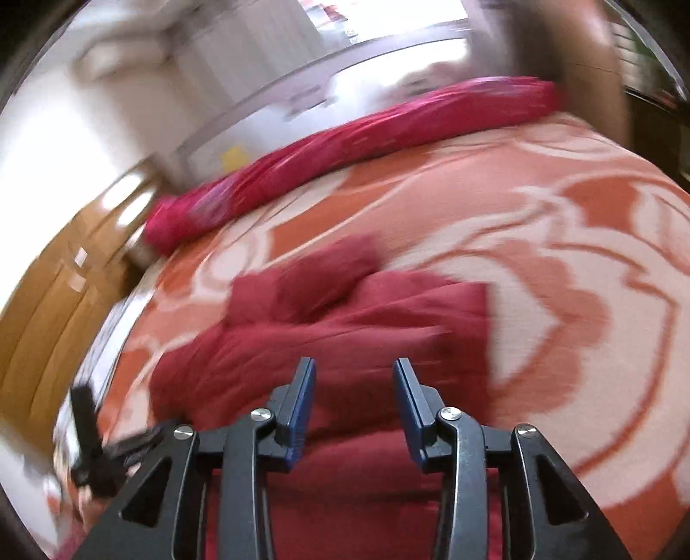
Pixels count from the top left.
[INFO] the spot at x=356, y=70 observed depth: 0.931 m
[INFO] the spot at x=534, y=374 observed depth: 0.190 m
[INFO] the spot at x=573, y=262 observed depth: 0.237 m
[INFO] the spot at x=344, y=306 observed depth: 0.307 m
